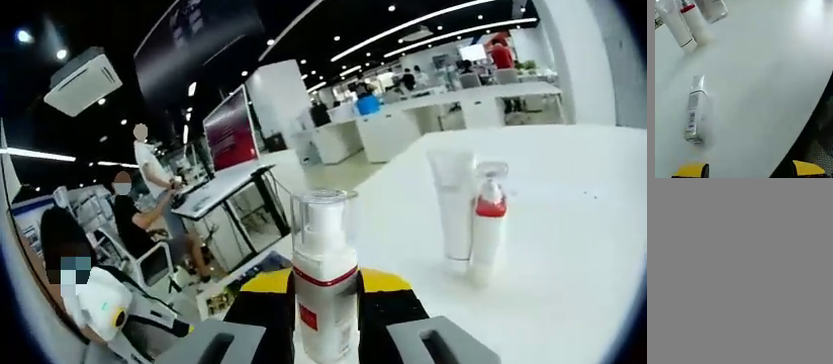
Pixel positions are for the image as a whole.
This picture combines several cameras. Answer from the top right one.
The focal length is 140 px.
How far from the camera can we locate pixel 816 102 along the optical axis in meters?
0.185

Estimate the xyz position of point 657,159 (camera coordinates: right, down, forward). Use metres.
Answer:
(-0.150, 0.116, 0.180)

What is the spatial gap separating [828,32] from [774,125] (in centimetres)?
29.9

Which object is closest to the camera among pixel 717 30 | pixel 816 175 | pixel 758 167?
pixel 816 175

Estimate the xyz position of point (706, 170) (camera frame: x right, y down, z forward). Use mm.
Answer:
(-30, 63, 91)

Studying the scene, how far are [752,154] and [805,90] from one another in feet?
0.415

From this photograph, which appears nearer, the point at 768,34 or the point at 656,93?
the point at 656,93

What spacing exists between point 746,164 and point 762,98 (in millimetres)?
102

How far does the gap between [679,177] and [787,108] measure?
0.537 ft

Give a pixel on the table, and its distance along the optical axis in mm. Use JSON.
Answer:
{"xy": [780, 53], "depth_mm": 274}

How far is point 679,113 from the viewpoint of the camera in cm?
23.4

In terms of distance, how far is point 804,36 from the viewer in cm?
30.0

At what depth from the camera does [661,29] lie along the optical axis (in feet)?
2.481

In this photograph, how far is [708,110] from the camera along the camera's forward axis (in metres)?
0.222

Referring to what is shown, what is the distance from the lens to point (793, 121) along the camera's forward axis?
0.177 m

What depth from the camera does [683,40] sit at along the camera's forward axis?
340mm

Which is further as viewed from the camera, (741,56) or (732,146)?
(741,56)

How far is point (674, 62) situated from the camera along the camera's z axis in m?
0.363
